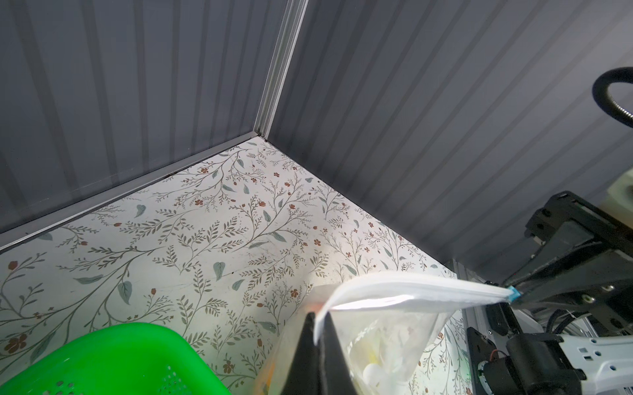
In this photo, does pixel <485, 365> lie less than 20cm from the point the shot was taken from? no
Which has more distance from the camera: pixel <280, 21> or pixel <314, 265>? pixel <280, 21>
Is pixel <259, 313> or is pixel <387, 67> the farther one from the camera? pixel <387, 67>
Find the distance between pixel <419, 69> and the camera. approx. 51.4cm
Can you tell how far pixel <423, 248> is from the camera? approx. 71.3cm
